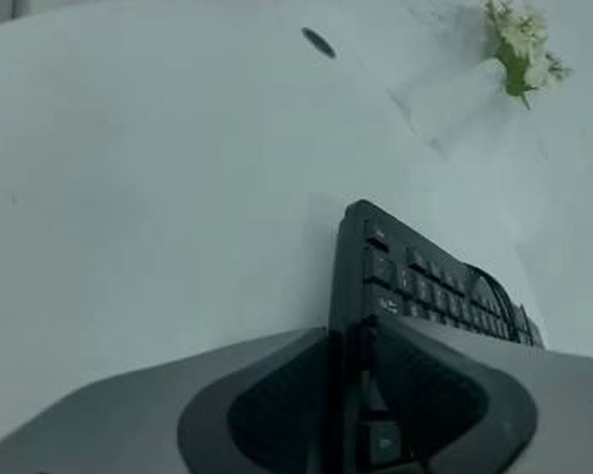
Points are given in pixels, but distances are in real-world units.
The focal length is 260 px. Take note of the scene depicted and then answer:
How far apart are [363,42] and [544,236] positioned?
2.592ft

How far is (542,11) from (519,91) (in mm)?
194

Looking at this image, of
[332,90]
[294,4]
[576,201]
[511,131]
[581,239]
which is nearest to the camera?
[332,90]

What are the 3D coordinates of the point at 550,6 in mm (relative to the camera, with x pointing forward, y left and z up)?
(209, -450, 420)

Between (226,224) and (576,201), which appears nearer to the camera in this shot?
(226,224)

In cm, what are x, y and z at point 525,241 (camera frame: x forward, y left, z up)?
(62.2, -70.7, -4.1)

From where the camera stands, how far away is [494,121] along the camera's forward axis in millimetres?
412

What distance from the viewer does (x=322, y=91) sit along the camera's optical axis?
26.7 cm

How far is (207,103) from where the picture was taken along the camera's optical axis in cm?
16.1

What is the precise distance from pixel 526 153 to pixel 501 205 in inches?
6.53

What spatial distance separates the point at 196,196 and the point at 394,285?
0.112 m

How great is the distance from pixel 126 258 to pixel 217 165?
0.233ft

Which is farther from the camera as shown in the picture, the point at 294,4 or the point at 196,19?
the point at 294,4

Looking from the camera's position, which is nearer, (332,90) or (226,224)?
(226,224)

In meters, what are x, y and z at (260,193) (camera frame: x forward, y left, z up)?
(0.160, 0.023, 0.026)

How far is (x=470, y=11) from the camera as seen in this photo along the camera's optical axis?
28.3 cm

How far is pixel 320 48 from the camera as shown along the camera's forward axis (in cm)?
32.7

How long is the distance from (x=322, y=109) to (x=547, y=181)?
0.656 m

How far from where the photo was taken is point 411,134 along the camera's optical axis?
1.352ft

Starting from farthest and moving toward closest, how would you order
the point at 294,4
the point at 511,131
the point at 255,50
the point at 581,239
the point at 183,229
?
the point at 581,239 → the point at 511,131 → the point at 294,4 → the point at 255,50 → the point at 183,229

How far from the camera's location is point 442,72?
381mm

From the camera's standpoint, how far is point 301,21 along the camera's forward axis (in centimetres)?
33.8

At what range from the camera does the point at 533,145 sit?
415mm
